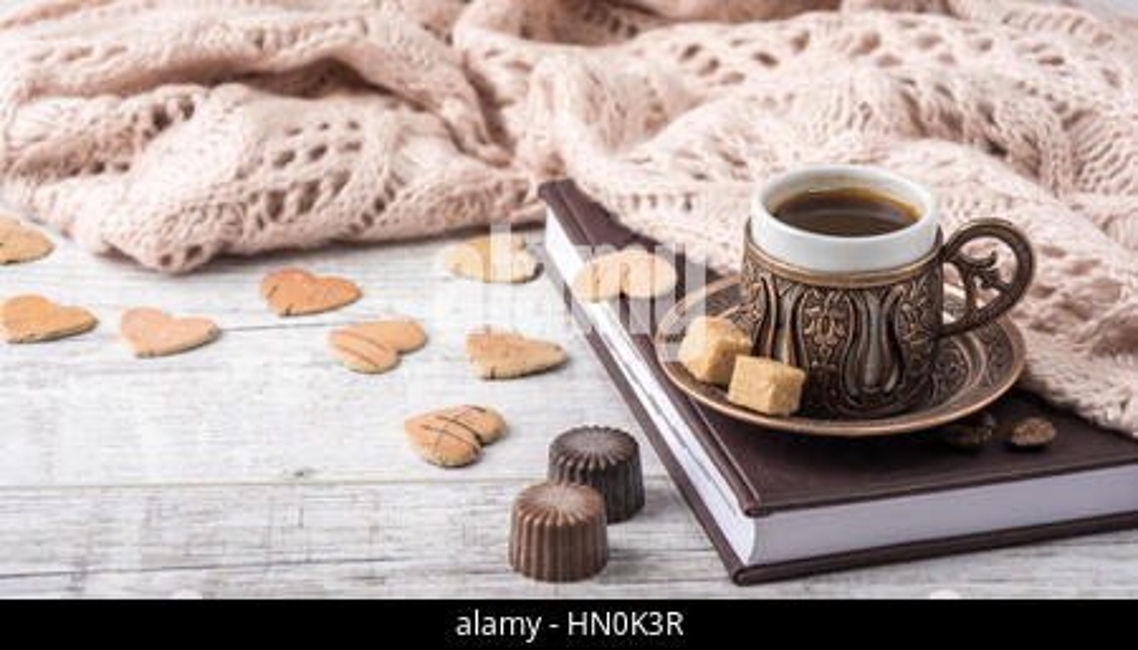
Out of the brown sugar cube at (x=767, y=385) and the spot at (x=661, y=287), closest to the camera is the brown sugar cube at (x=767, y=385).
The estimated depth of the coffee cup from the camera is 24.9 inches.
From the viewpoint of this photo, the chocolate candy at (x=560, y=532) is 24.6 inches away.
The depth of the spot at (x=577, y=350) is 29.8 inches.
